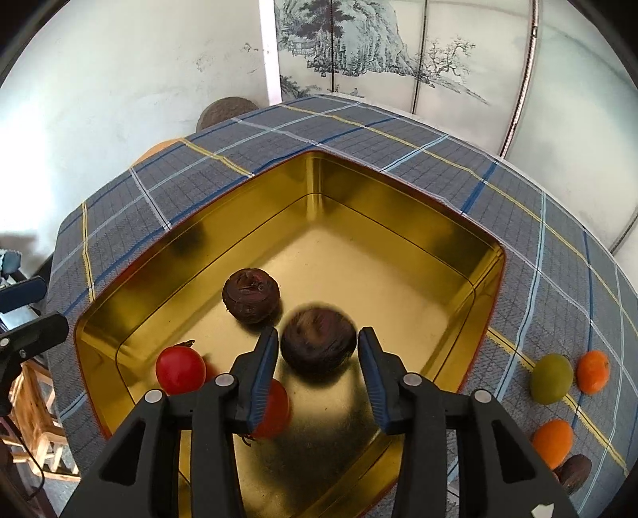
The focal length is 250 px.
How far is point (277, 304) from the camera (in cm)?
15.1
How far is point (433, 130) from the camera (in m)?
0.360
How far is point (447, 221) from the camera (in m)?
0.150
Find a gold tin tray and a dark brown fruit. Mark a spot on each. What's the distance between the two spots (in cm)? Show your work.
Gold tin tray: at (399, 222), depth ≈ 18.3 cm
Dark brown fruit: at (251, 295), depth ≈ 14.0 cm
Offset across the image ≈ 11.7 cm
Depth offset = 18.3 - 14.0 = 4.3 cm
Distance = sqrt(offset across the image^2 + depth offset^2) = sqrt(11.7^2 + 4.3^2) = 12.5 cm
